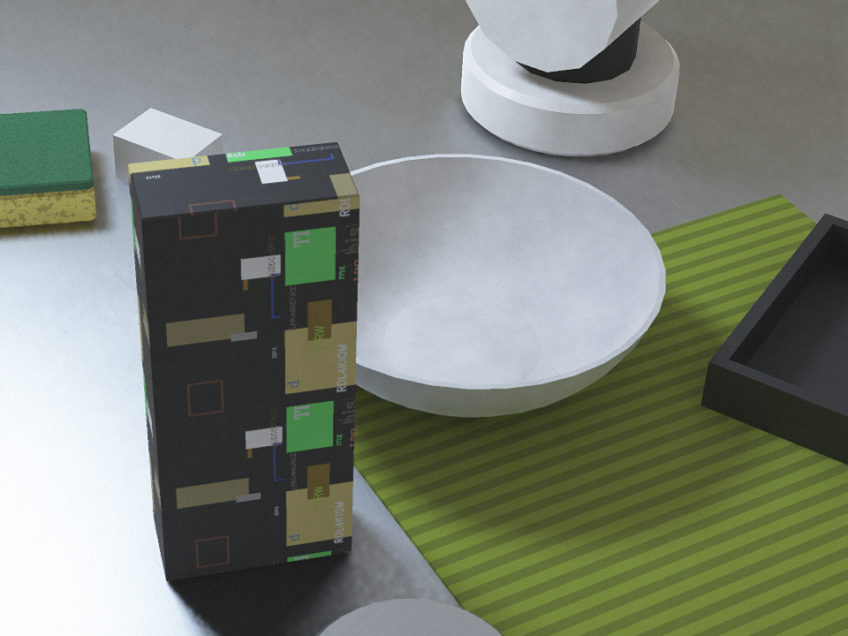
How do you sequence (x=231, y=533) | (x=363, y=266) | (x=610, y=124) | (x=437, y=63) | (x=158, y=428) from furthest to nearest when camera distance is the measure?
1. (x=437, y=63)
2. (x=610, y=124)
3. (x=363, y=266)
4. (x=231, y=533)
5. (x=158, y=428)

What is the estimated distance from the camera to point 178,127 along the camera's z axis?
0.970 metres

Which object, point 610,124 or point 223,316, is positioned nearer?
point 223,316

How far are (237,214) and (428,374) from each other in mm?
230

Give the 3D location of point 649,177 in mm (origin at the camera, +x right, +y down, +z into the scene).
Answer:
(128, -80, 1002)

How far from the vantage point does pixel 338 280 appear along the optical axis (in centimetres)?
66.7

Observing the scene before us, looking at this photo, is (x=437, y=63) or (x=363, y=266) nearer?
(x=363, y=266)

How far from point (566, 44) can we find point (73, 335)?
0.316m

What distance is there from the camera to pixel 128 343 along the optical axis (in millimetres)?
865

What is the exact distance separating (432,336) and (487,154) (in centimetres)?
18.0

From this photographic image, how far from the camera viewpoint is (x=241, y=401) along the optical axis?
27.22 inches

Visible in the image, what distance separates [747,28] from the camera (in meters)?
1.145

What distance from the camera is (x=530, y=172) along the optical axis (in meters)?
0.902

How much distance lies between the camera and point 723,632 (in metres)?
0.730

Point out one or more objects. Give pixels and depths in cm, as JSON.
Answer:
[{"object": "box", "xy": [248, 353], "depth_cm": 67.7}]

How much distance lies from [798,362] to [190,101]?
39.8 centimetres

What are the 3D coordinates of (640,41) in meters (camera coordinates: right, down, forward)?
(0.130, -0.165, 1.054)

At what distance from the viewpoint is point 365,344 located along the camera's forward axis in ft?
2.821
